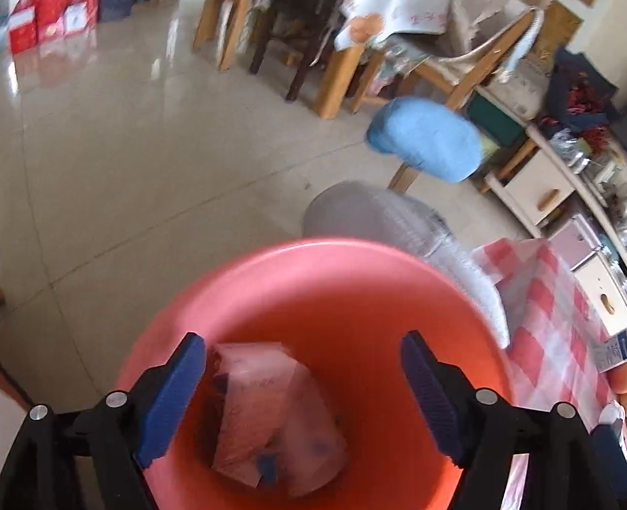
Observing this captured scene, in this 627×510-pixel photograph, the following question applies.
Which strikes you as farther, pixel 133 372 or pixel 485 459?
pixel 133 372

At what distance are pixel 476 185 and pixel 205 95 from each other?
1.331 meters

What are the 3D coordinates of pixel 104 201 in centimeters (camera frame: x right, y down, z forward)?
(-57.8, -14.8, 68.8)

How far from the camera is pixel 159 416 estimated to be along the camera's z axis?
0.065 m

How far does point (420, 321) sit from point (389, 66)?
1297 mm

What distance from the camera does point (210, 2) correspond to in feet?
3.633

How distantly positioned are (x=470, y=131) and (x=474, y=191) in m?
0.939

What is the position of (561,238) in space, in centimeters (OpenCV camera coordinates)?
(113.1, -7.7, 104.0)

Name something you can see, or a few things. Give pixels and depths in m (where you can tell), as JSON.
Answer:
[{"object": "milk carton", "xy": [254, 414]}, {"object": "glossy tiled floor", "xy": [131, 167], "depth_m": 0.777}, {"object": "crumpled packet", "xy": [314, 454]}, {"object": "salmon-pink plastic bin", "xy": [319, 276], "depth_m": 0.170}]

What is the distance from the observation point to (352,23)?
83.0 cm

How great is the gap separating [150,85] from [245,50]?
0.597 meters

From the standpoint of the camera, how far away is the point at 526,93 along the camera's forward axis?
1005 mm

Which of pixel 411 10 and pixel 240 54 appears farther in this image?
pixel 240 54

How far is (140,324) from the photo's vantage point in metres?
0.568

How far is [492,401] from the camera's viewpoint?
6.5cm

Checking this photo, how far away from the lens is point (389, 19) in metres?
0.811

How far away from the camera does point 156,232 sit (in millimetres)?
695

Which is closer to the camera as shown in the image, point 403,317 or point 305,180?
point 403,317
